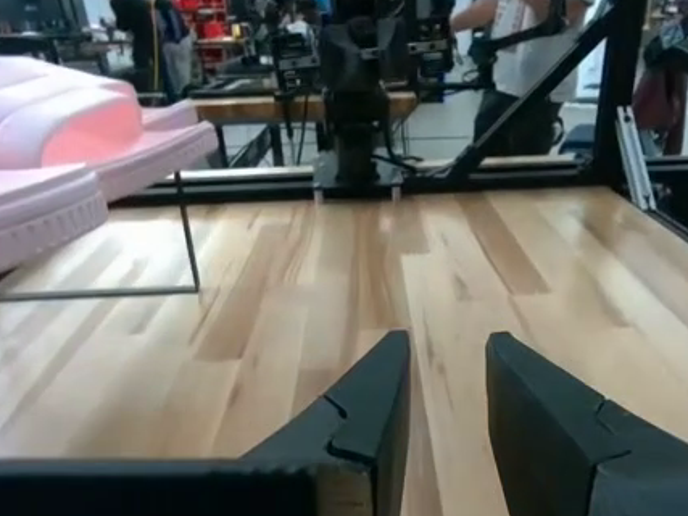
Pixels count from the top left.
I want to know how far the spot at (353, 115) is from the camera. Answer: About 0.730 metres.
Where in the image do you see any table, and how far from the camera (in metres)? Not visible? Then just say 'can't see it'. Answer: (614, 303), 0.439 metres
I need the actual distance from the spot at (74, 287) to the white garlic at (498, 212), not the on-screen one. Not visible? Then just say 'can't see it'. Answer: can't see it
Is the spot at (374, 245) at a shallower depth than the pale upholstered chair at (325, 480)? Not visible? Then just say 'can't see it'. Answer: can't see it
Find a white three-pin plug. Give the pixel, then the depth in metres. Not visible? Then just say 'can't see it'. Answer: can't see it
